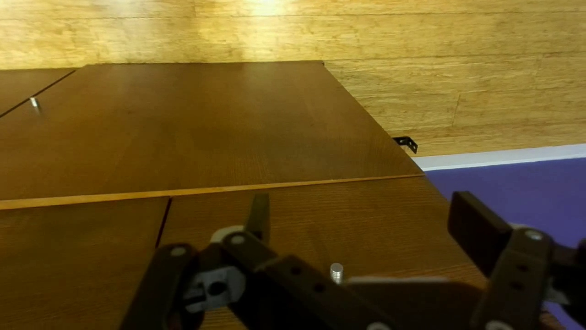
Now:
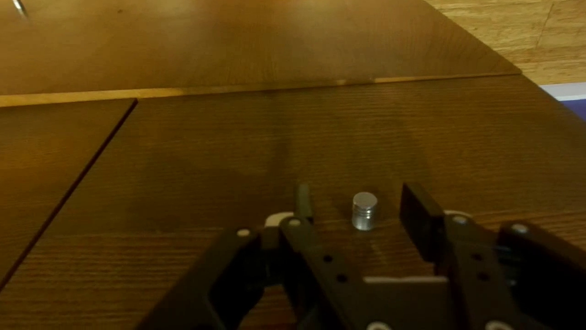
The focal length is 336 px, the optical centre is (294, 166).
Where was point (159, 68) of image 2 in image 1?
[181, 171]
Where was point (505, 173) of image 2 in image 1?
[412, 246]
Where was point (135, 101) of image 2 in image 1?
[169, 198]
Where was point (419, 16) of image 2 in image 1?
[360, 124]
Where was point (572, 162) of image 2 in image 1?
[447, 238]
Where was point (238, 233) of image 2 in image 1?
on the gripper
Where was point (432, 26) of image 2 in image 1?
[369, 134]
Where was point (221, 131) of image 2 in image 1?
[239, 222]
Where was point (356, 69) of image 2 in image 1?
[322, 172]
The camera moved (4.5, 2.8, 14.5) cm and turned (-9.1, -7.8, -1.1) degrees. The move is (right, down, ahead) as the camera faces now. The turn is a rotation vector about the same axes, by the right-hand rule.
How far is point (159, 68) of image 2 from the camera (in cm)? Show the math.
Match in image 1: (181, 171)
Lens distortion: small
Without the rotation = (181, 171) rotated by (9.1, 7.8, 1.1) degrees = (230, 116)
Shift in x = 230 - 159 = 71 px
Pixels from centre = 230 - 294 = -64 px
Depth = (focal length * move right - pixels from centre * move ahead) / shift = (336 * 4.5 - (-64) * 14.5) / 71 = (1512 - (-928)) / 71 = 2440 / 71 = 34.4 cm
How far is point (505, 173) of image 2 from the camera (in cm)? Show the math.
Match in image 1: (412, 246)
Lens distortion: small
Without the rotation = (412, 246) rotated by (9.1, 7.8, 1.1) degrees = (461, 197)
Shift in x = 461 - 505 = -44 px
Pixels from centre = 461 - 294 = 167 px
Depth = (focal length * move right - pixels from centre * move ahead) / shift = (336 * 4.5 - 167 * 14.5) / (-44) = (1512 - 2421.5) / (-44) = -909.5 / (-44) = 20.7 cm
